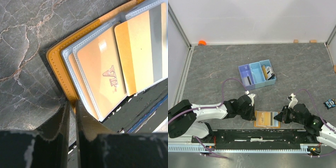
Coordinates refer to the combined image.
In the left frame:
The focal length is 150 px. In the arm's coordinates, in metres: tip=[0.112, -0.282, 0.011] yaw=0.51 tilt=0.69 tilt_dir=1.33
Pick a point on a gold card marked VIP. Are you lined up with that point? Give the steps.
Gold card marked VIP: pixel (101, 70)
Spot straight below the gripper: (70, 101)
Gap right in the image ~ 0.027 m
Gap up in the image ~ 0.032 m
Image right, in the arm's axes = (cos(yaw), sin(yaw)) = (cos(0.51), sin(0.51)) = (0.873, 0.488)
Image up, in the arm's axes = (-sin(yaw), cos(yaw)) = (-0.488, 0.873)
Move = gap right * image right + gap up * image up = 0.027 * (0.873, 0.488) + 0.032 * (-0.488, 0.873) = (0.008, 0.041) m
Goal = tip + move = (0.112, -0.282) + (0.008, 0.041) = (0.120, -0.241) m
Distance to move = sqrt(0.008**2 + 0.041**2) = 0.042 m
Lined up (within 0.02 m)? 0.042 >= 0.02, so no
